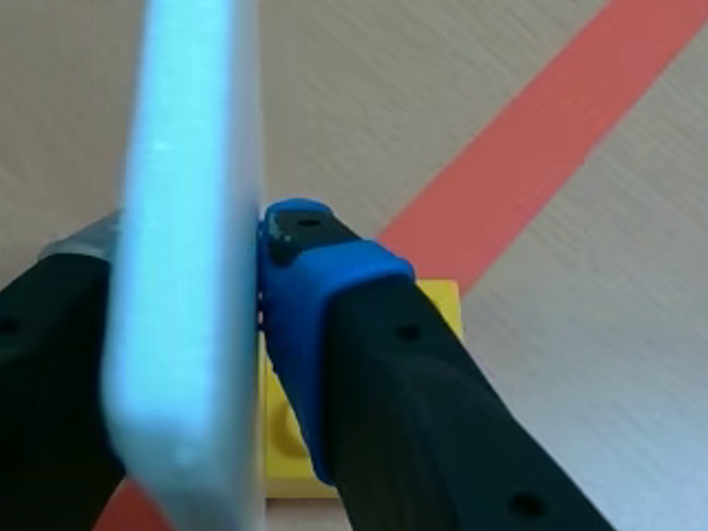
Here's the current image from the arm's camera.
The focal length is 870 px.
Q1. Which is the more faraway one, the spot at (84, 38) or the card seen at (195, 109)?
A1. The spot at (84, 38) is the farther one.

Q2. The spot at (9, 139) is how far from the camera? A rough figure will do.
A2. Close to 17 cm.

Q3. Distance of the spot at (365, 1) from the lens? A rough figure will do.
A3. Around 19 cm.

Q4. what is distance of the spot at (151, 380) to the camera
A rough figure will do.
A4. Approximately 6 cm.

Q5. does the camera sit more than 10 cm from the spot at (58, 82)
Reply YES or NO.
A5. YES

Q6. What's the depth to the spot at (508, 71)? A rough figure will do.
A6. The camera is 19 cm from the spot at (508, 71).

